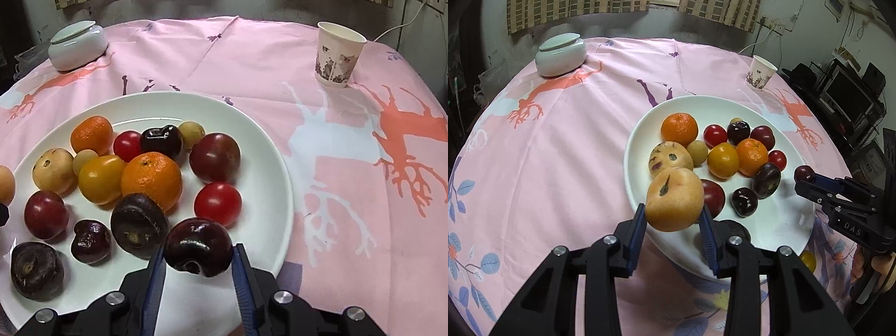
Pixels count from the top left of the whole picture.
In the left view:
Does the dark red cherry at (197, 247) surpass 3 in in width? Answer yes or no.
No
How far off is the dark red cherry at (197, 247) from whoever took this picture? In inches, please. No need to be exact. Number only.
4
